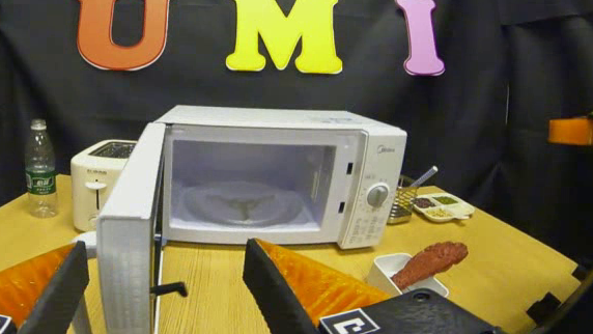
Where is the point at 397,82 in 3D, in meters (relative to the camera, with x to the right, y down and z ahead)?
(0.321, -0.263, 0.952)

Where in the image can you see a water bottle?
(40, 169)

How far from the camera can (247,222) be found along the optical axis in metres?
0.577

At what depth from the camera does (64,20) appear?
2.124 feet

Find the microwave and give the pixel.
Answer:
(283,178)

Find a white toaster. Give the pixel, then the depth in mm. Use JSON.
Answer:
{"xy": [99, 178], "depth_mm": 446}

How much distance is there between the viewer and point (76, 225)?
469 mm

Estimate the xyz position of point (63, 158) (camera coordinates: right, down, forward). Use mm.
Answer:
(-636, -3, 757)

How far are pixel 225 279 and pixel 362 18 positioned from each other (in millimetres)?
862

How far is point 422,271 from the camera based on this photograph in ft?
1.419

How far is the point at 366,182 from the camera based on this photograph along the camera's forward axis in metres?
0.520

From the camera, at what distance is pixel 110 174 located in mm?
449

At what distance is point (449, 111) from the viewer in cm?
101.3

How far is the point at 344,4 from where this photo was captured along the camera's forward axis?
2.884ft

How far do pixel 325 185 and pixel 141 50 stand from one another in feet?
2.044

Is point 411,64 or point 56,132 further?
point 411,64

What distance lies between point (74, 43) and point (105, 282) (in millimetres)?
867

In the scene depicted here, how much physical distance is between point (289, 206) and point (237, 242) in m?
0.139

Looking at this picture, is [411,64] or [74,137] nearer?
[74,137]
